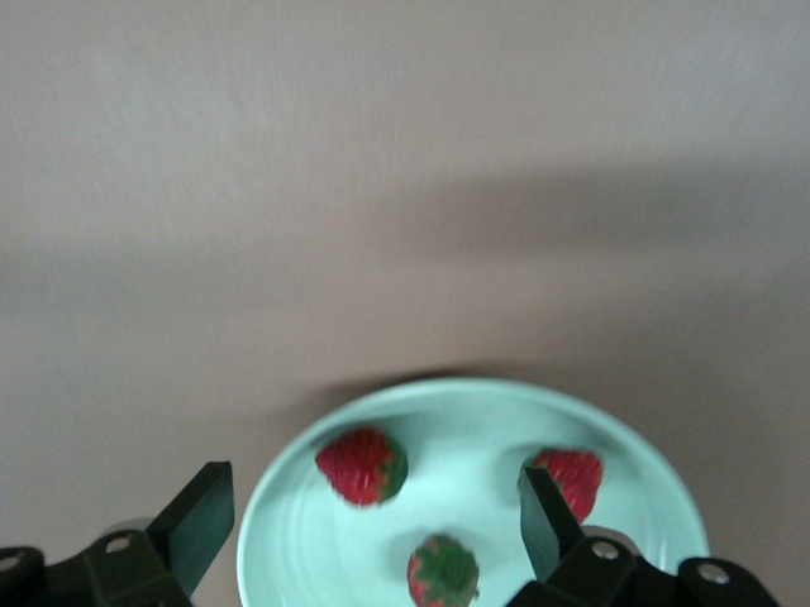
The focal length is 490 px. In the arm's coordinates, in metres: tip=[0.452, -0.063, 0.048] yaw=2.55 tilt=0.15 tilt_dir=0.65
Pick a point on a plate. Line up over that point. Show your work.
Plate: pixel (313, 550)
Going straight down, the gripper lands at: (390, 428)
Offset right in the image ≈ -0.039 m
Offset up in the image ≈ -0.067 m
Image right, in the arm's axes = (cos(yaw), sin(yaw)) = (cos(2.55), sin(2.55)) = (-0.830, 0.558)
Image up, in the arm's axes = (-sin(yaw), cos(yaw)) = (-0.558, -0.830)
Move = offset right × image right + offset up × image up = -0.039 × (-0.830, 0.558) + (-0.067) × (-0.558, -0.830) = (0.070, 0.034) m
Target = tip + move = (0.452, -0.063) + (0.070, 0.034) = (0.522, -0.029) m
Distance to move = √(0.070² + 0.034²) = 0.078 m
Already lined up (within 0.02 m)? 0.078 ≥ 0.02, so no
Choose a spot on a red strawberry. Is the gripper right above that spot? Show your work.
Red strawberry: pixel (363, 464)
Going straight down, the gripper lands at: (390, 428)
Offset right in the image ≈ -0.010 m
Offset up in the image ≈ -0.009 m
Image right, in the arm's axes = (cos(yaw), sin(yaw)) = (cos(2.55), sin(2.55)) = (-0.830, 0.558)
Image up, in the arm's axes = (-sin(yaw), cos(yaw)) = (-0.558, -0.830)
Move = offset right × image right + offset up × image up = -0.010 × (-0.830, 0.558) + (-0.009) × (-0.558, -0.830) = (0.013, 0.002) m
Target = tip + move = (0.452, -0.063) + (0.013, 0.002) = (0.465, -0.061) m
Distance to move = √(0.013² + 0.002²) = 0.013 m
Lined up (within 0.02 m)? 0.013 < 0.02, so yes
